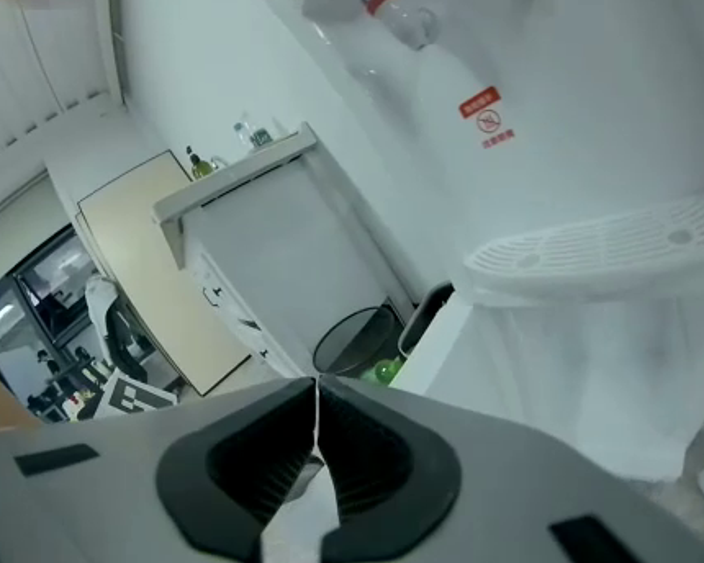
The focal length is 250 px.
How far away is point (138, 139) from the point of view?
1.486 metres

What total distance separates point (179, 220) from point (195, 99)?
956 millimetres

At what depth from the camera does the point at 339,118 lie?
22.20 inches

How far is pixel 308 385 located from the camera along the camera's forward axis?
10.0cm

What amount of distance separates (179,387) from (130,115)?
254.6cm

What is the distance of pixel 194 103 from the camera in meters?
0.925

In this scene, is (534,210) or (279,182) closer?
(534,210)

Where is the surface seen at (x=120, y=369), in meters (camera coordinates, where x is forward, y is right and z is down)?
(1.276, -1.594, 0.675)

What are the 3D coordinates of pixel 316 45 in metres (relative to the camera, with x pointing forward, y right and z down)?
(0.165, -0.025, -0.213)

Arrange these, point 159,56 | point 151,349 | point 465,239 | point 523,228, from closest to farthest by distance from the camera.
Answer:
point 523,228 < point 465,239 < point 159,56 < point 151,349

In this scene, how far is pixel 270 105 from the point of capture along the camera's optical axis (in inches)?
26.11

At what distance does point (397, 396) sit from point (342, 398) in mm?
21

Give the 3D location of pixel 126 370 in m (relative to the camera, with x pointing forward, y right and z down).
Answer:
(1.318, -1.573, 0.695)

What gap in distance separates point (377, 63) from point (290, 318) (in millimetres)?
566

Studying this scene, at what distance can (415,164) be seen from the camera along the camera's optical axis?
0.206 m

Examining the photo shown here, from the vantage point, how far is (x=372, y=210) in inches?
27.99

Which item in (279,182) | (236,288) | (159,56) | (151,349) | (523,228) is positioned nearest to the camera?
(523,228)

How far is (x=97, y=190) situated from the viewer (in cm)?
125.2

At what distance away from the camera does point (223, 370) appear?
1496 millimetres

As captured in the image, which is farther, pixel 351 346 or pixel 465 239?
pixel 351 346

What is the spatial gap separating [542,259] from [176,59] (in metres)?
1.608

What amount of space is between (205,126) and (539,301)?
1468mm
